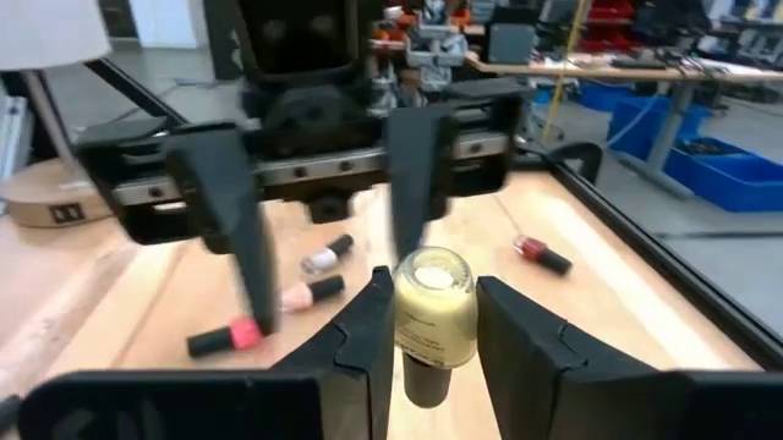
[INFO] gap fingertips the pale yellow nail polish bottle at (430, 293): 1.6 cm.
